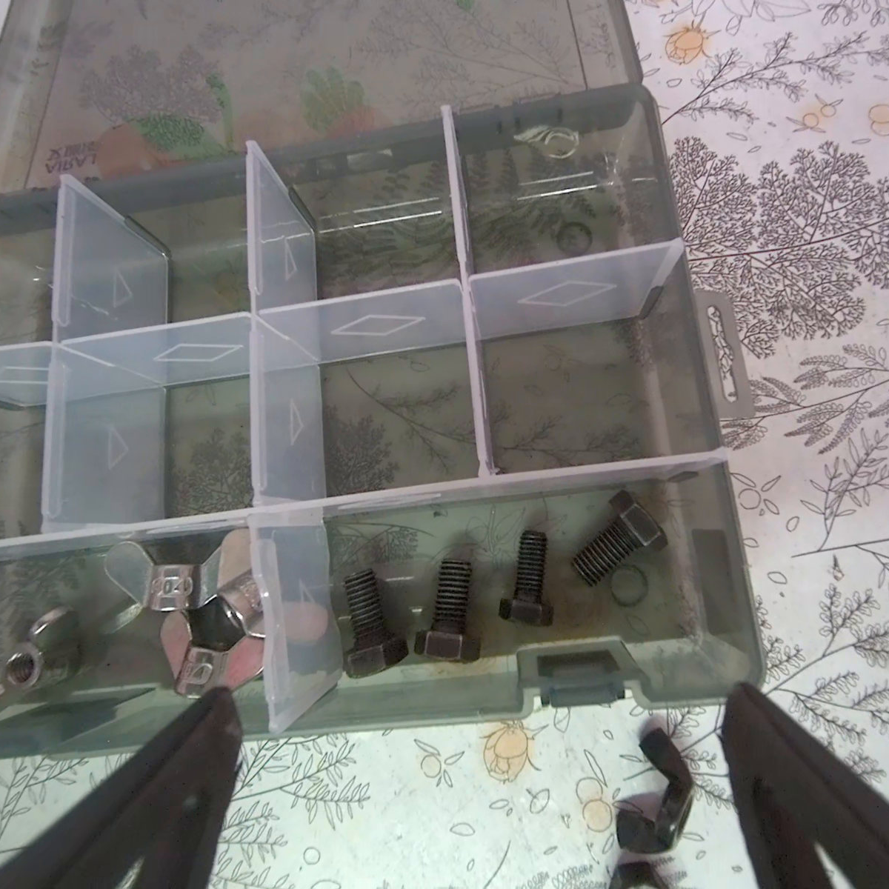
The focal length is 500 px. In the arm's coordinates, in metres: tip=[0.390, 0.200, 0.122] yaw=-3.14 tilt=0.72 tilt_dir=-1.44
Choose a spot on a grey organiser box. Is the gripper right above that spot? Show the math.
Grey organiser box: pixel (733, 616)
Spot straight below the gripper: (505, 637)
Error right in the picture ≈ 0.073 m
Error up in the picture ≈ 0.012 m
Picture right, in the arm's axes = (cos(yaw), sin(yaw)) = (cos(-3.14), sin(-3.14)) = (-1.000, -0.002)
Picture up, in the arm's axes = (-sin(yaw), cos(yaw)) = (0.002, -1.000)
Move = error right × picture right + error up × picture up = 0.073 × (-1.000, -0.002) + 0.012 × (0.002, -1.000) = (-0.073, -0.012) m
New position = tip + move = (0.390, 0.200) + (-0.073, -0.012) = (0.317, 0.188) m
Distance to move = √((-0.073)² + (-0.012)²) = 0.074 m
Lined up (within 0.02 m)? 0.074 ≥ 0.02, so no
